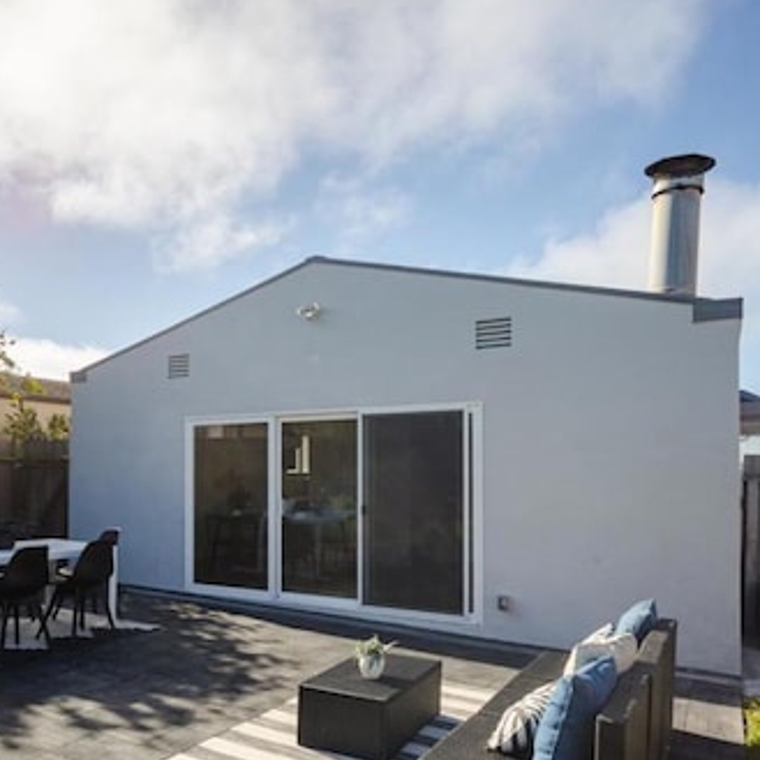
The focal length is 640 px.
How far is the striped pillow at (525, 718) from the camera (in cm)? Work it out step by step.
Edges: (543, 683), (515, 756)
Real span ≈ 32.5 cm
Apparent span = √((543 - 515)² + (756 - 683)²) = 78 px
Depth = focal length · real span / apparent span = 640 · 32.5 / 78 = 266.7 cm
